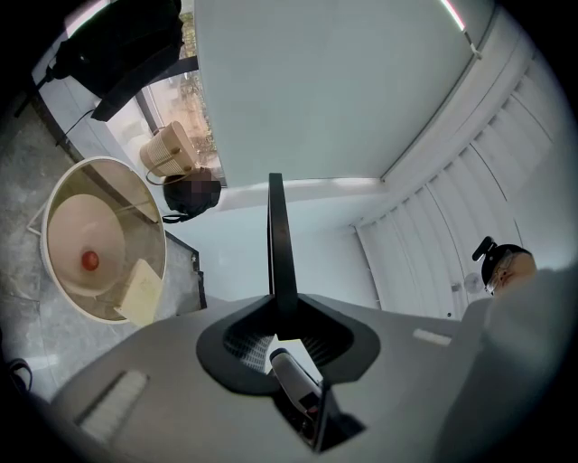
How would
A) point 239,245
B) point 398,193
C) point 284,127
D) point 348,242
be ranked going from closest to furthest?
point 284,127
point 398,193
point 239,245
point 348,242

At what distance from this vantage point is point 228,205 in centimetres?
101.1

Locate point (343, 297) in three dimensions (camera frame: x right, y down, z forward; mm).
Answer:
(820, 1002, 1866)

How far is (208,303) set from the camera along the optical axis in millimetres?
1585

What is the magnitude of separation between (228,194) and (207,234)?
535 mm

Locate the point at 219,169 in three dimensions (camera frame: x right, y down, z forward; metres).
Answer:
(-0.631, -0.551, 1.087)

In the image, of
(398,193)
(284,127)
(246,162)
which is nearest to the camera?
(284,127)

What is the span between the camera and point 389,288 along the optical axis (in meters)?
1.816

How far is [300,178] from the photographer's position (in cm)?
118.2

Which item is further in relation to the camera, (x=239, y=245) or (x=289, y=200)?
(x=239, y=245)

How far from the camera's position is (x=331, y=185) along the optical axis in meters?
1.264

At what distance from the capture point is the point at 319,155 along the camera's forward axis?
975 mm

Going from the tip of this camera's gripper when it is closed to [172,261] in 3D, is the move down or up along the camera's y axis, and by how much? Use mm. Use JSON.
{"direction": "down", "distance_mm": 275}

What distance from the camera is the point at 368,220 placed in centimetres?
204.4

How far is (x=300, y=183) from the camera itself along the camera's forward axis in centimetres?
119.9

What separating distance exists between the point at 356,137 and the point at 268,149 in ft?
2.173

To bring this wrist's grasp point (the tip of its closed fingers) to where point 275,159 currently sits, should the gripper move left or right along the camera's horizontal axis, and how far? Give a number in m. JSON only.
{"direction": "left", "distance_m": 0.111}

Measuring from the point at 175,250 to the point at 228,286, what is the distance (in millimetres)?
824

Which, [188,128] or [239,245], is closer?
[188,128]

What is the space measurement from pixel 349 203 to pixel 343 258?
3.268 ft

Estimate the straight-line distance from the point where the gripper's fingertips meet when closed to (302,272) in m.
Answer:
1.868

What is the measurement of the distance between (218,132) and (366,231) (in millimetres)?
2457

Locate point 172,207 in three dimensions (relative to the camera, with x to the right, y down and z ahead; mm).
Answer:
(-737, -148, 706)

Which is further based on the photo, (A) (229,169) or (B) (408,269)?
(B) (408,269)

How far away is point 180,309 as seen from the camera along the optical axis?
42.58 inches

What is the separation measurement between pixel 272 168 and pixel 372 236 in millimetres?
2033

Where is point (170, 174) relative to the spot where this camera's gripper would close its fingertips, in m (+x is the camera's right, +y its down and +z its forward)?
(-0.665, -0.367, 0.470)
